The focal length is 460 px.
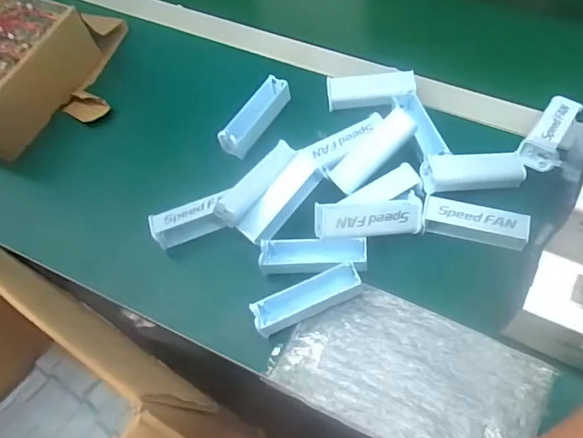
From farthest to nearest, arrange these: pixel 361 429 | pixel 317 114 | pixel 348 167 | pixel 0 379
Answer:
pixel 0 379 > pixel 317 114 > pixel 348 167 > pixel 361 429

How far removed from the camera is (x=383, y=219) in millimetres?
431

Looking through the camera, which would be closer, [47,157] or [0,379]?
[47,157]

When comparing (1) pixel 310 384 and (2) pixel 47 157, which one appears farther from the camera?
(2) pixel 47 157

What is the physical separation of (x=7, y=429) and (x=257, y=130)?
1.820 feet

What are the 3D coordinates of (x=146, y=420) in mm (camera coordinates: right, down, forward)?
(-97, 137, 322)

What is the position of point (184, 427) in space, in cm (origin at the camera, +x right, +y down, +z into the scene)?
(-10.1, 20.1, 45.3)

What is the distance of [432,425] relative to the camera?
36.8 cm

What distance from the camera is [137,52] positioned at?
640mm

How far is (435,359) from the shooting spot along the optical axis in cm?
40.0

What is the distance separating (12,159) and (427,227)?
1.569 feet

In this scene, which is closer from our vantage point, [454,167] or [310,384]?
[310,384]

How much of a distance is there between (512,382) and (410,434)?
10.1 centimetres

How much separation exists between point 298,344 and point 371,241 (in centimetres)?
14.5

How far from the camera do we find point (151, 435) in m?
0.327

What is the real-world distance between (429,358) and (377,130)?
0.233 meters

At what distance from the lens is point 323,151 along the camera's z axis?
0.494 m

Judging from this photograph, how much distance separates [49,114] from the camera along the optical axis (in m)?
0.597

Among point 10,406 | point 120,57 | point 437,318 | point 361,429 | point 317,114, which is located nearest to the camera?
point 361,429

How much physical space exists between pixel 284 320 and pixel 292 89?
28.2cm

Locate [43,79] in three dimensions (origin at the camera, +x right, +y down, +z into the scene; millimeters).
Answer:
(-280, -159, 570)

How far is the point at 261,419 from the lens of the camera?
3.031 feet

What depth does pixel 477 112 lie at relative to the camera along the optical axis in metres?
0.526
